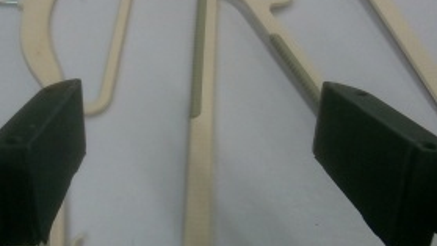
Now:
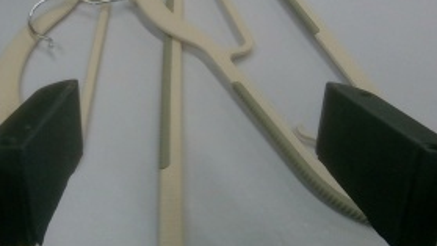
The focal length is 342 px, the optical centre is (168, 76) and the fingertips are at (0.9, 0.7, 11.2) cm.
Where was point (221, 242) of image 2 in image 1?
[250, 192]
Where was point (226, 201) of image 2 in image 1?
[256, 154]
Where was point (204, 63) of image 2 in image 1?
[241, 12]
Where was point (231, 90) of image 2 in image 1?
[268, 43]
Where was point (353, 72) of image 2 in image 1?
[402, 32]
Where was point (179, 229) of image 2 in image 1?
[208, 178]
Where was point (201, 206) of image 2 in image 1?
[231, 157]
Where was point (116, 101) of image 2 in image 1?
[147, 46]
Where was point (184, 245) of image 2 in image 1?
[212, 192]
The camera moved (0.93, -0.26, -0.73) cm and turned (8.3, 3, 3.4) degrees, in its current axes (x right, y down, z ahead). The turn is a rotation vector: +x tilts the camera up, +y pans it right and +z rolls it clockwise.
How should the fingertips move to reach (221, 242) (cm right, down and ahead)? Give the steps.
Match in image 1: (250, 192)
Lens distortion: small
Without the rotation = (250, 192) rotated by (-8.3, -3, -3.4) degrees = (244, 244)
Disparity in x = 244 - 221 = 23 px
Pixels from centre = 244 - 168 = 76 px
Depth = (focal length * move right - pixels from centre * move ahead) / disparity = (342 * 0.93 - 76 * (-0.73)) / 23 = (318.06 - (-55.48)) / 23 = 373.54 / 23 = 16.2 cm
Right of the camera = (x - centre x) * depth / focal length = (221 - 168) * 16.2 / 342 = 2.5 cm
Down from the camera = (y - centre y) * depth / focal length = (242 - 76) * 16.2 / 342 = 7.9 cm
Offset = (right, down, depth) - fingertips = (2.5, 7.9, 16.2) - (0.9, 0.7, 11.2) = (1.6, 7.2, 5.0) cm
Between the fingers? no
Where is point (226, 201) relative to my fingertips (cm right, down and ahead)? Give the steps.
Match in image 1: (256, 154)
Lens distortion: small
Without the rotation = (256, 154) rotated by (-8.3, -3, -3.4) degrees = (247, 202)
Disparity in x = 247 - 226 = 21 px
Pixels from centre = 247 - 168 = 79 px
Depth = (focal length * move right - pixels from centre * move ahead) / disparity = (342 * 0.93 - 79 * (-0.73)) / 21 = (318.06 - (-57.67)) / 21 = 375.73 / 21 = 17.9 cm
Right of the camera = (x - centre x) * depth / focal length = (226 - 168) * 17.9 / 342 = 3.0 cm
Down from the camera = (y - centre y) * depth / focal length = (201 - 76) * 17.9 / 342 = 6.5 cm
Offset = (right, down, depth) - fingertips = (3.0, 6.5, 17.9) - (0.9, 0.7, 11.2) = (2.1, 5.8, 6.7) cm
Between the fingers? no
